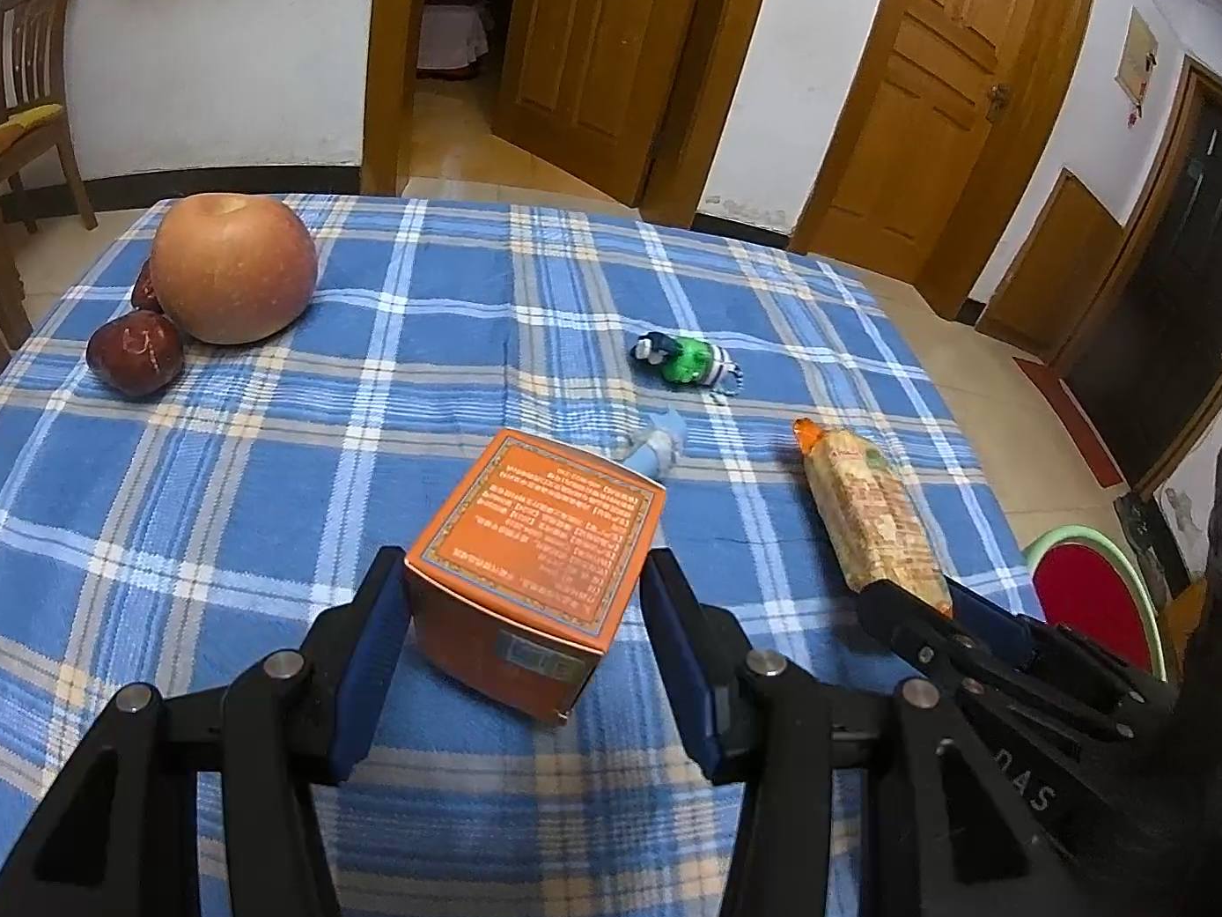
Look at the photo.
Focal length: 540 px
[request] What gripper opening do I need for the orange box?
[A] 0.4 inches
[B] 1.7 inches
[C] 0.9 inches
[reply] [B]
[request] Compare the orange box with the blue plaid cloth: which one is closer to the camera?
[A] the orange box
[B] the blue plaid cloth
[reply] [A]
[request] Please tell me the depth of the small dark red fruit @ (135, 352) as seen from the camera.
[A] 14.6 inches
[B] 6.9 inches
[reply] [B]
